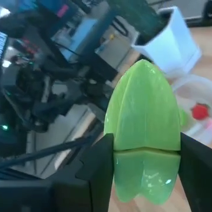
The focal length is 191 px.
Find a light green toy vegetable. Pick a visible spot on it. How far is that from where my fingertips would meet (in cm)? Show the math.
Where the fingertips would meet: at (145, 139), depth ~ 10.9 cm
Light green toy vegetable: at (143, 124), depth ~ 9.2 cm
Ahead = object depth - fingertip depth = 9.2 - 10.9 = -1.7 cm
Right of the fingertips ~ -0.2 cm
Down from the fingertips ~ -1.0 cm
Straight-line distance = sqrt(ahead**2 + right**2 + down**2) = sqrt((-1.7)**2 + (-0.2)**2 + (-1.0)**2) = 2.0 cm
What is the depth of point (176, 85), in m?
0.463
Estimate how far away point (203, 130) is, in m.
0.390
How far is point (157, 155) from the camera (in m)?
0.092
